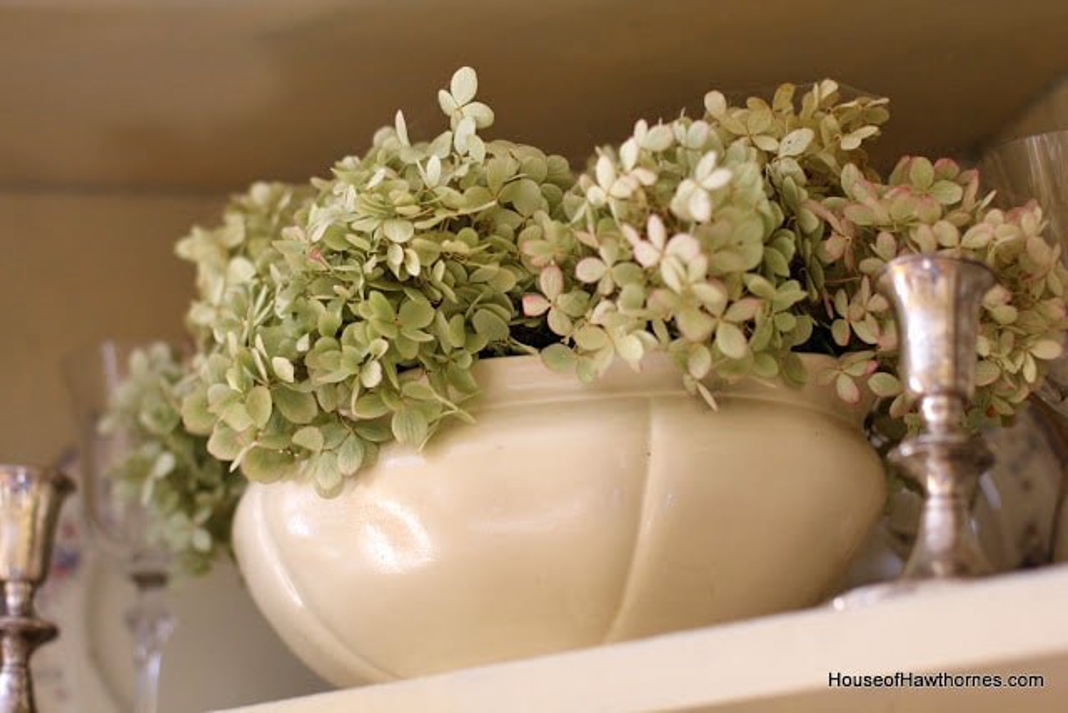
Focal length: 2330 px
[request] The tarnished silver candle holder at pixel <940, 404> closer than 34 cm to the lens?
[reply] No.
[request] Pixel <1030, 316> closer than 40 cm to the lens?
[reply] No.
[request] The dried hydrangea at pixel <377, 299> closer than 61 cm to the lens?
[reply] No.
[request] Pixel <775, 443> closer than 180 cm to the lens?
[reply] Yes.
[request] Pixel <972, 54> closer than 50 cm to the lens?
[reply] No.
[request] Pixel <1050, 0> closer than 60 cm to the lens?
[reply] No.
